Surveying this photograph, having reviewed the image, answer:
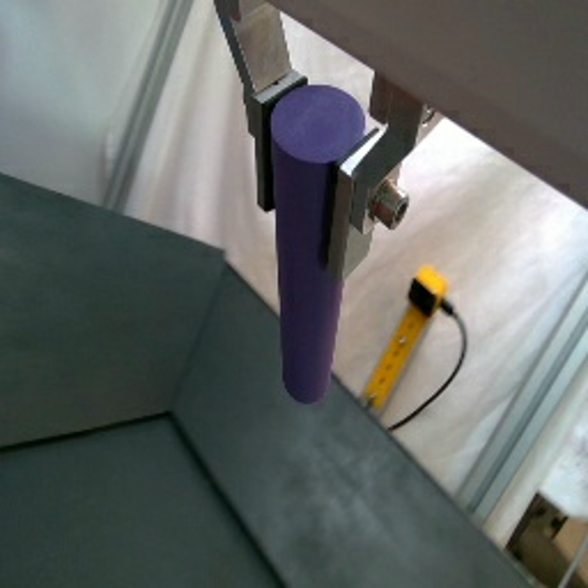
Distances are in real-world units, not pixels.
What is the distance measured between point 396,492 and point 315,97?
0.435 m

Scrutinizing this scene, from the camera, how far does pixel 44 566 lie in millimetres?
298

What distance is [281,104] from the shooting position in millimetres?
121

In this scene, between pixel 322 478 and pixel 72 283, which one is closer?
pixel 72 283

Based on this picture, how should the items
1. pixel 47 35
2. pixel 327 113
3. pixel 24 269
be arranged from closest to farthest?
pixel 327 113 → pixel 24 269 → pixel 47 35

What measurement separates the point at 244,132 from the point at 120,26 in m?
0.406

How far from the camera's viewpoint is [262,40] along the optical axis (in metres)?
0.116

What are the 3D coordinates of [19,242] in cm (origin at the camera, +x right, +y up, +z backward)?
(-27.9, 4.3, -37.1)

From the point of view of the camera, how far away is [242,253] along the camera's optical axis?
2.483ft

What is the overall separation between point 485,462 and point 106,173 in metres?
0.989

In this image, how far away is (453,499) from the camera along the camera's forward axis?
0.458 meters

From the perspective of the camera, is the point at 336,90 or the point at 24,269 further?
the point at 24,269

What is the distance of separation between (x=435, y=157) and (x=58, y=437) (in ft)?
1.963

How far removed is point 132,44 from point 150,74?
0.088 m

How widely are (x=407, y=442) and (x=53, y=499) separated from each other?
484mm

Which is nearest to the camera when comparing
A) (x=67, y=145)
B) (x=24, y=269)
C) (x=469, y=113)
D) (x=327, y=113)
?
(x=469, y=113)

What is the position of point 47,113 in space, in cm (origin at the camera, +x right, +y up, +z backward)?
(-55.8, 32.0, -82.8)

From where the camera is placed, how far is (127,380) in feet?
1.514

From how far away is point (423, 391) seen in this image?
0.580m

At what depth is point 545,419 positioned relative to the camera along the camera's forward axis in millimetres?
459

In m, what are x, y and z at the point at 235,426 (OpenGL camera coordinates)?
(-0.072, -0.136, -0.505)

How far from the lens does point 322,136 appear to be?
0.376 ft
